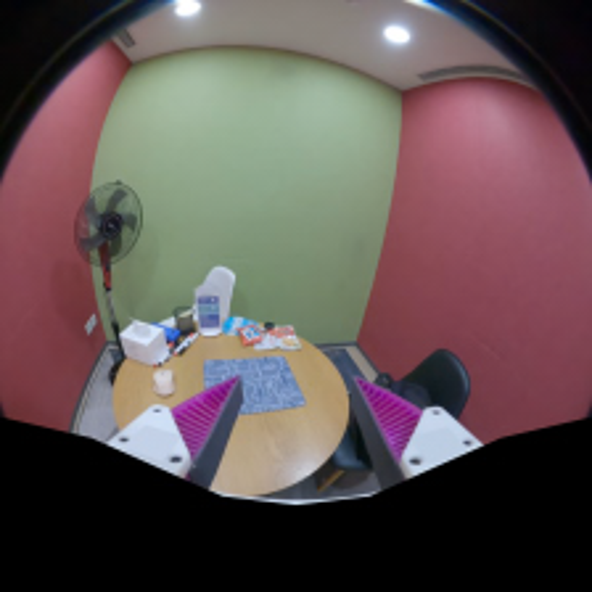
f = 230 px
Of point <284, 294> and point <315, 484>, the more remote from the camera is point <284, 294>.
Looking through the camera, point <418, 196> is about 1.43 meters away.
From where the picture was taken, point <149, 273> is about 1.45 meters away.
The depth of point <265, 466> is 0.44 meters.
